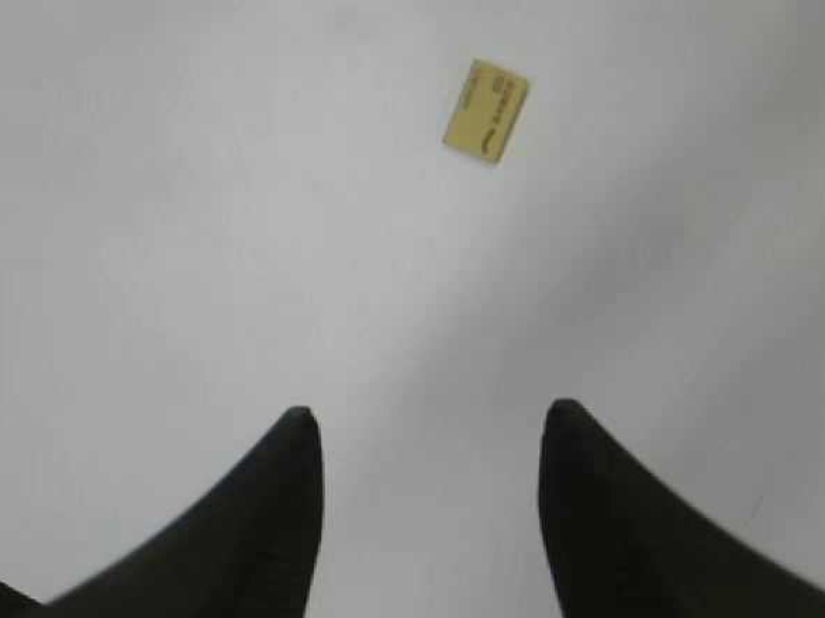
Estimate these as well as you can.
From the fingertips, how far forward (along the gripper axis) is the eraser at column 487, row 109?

15.4 cm.

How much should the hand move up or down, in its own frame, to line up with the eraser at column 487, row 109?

3.7 cm up.

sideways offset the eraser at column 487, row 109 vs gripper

2.3 cm to the right.

